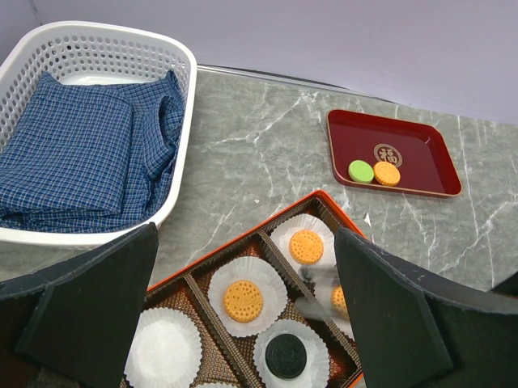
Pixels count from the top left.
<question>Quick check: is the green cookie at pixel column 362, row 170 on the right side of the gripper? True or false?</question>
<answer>true</answer>
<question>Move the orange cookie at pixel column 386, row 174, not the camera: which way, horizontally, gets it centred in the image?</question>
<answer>left</answer>
